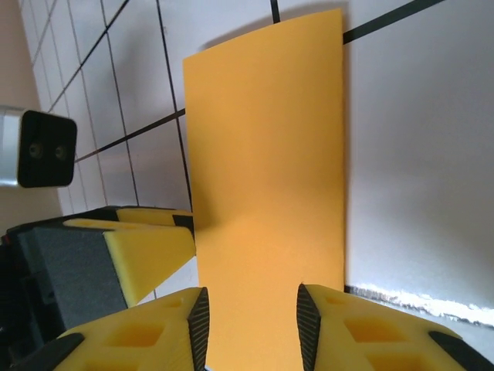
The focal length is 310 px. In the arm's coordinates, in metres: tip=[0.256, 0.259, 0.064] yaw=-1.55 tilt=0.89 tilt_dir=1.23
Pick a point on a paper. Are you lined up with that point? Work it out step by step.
Paper: at (266, 140)
Spot straight below the gripper: (347, 254)
Offset right in the picture ≈ -0.039 m
Offset up in the picture ≈ 0.047 m
Picture right, in the arm's axes = (cos(yaw), sin(yaw)) = (cos(-1.55), sin(-1.55)) = (0.021, -1.000)
Picture up, in the arm's axes = (-sin(yaw), cos(yaw)) = (1.000, 0.021)
Move = offset right × picture right + offset up × picture up = -0.039 × (0.021, -1.000) + 0.047 × (1.000, 0.021) = (0.046, 0.040) m
New position = tip + move = (0.256, 0.259) + (0.046, 0.040) = (0.302, 0.299) m
Distance to move = √(0.046² + 0.040²) = 0.061 m
Lined up (within 0.02 m)? 0.061 ≥ 0.02, so no
